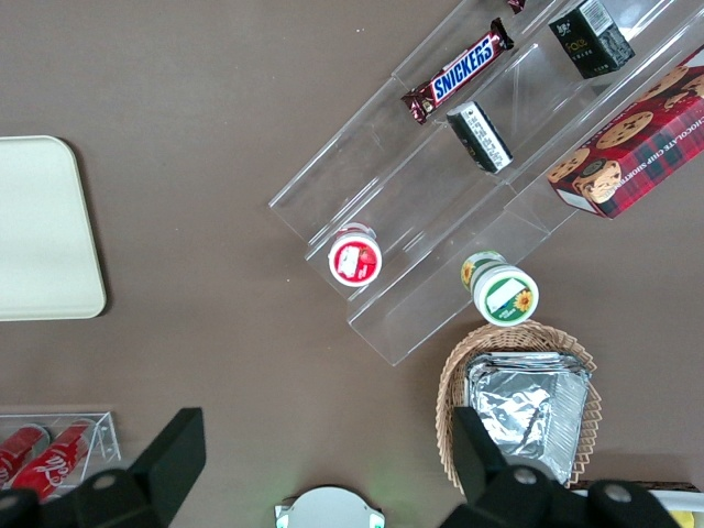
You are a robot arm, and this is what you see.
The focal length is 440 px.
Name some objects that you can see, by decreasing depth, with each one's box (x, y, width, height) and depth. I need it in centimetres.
- wicker basket: [436, 320, 166, 170], 61.7 cm
- silver foil package: [465, 352, 126, 132], 59.8 cm
- clear plastic tiered shelf: [270, 0, 434, 364], 59.1 cm
- chocolate bar: [402, 19, 112, 105], 48.6 cm
- white cup with red lid: [329, 222, 53, 65], 40.9 cm
- chocolate bar: [447, 101, 66, 73], 40.7 cm
- white cup with green lid: [461, 251, 78, 76], 37.1 cm

